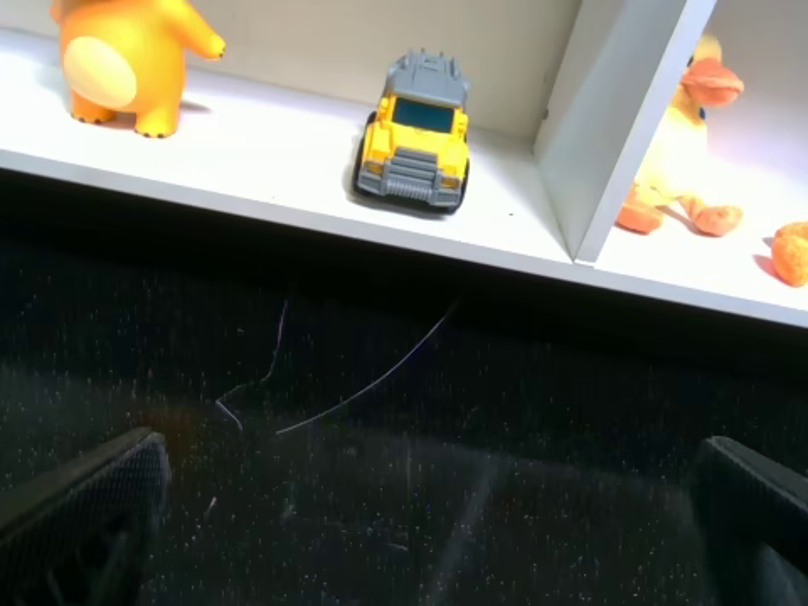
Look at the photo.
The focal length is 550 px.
**Question:** is the shelved yellow truck over 90 millimetres wide
(Y/N)
**Answer:** N.

**Question:** How much is the distance from the shelved yellow truck at (413,162) to the yellow plush duck at (674,167) (mm)?
**Answer:** 181

